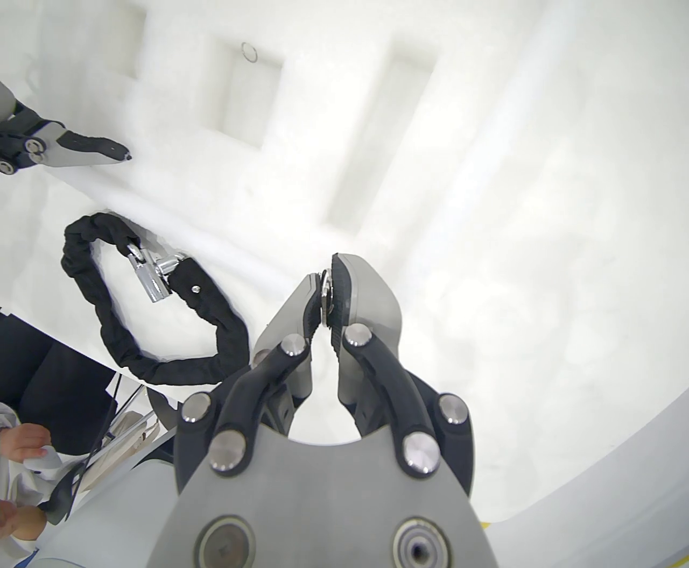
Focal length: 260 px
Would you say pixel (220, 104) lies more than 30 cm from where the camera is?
nope

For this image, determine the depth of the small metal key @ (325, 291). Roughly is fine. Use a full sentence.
The photo places the small metal key @ (325, 291) at a depth of 12 cm.

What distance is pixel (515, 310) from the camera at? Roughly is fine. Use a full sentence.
The depth at pixel (515, 310) is 21 cm.

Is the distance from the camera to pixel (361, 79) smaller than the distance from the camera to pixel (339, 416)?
yep

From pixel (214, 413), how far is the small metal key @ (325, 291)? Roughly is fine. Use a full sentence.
Between pixel (214, 413) and the small metal key @ (325, 291), the distance is 6 cm.

